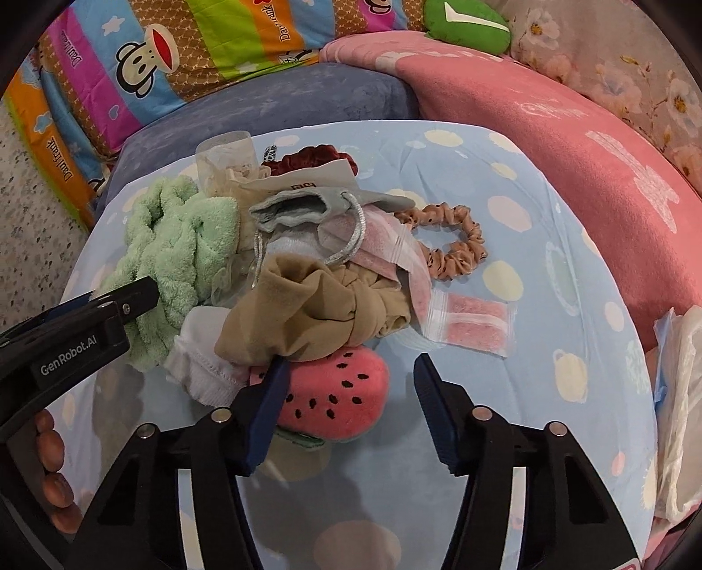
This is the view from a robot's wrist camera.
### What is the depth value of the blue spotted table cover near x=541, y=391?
About 0.137 meters.

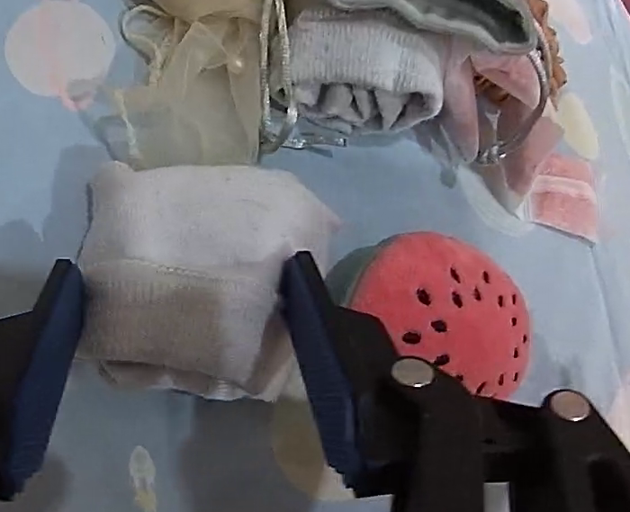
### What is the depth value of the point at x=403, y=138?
About 0.199 meters.

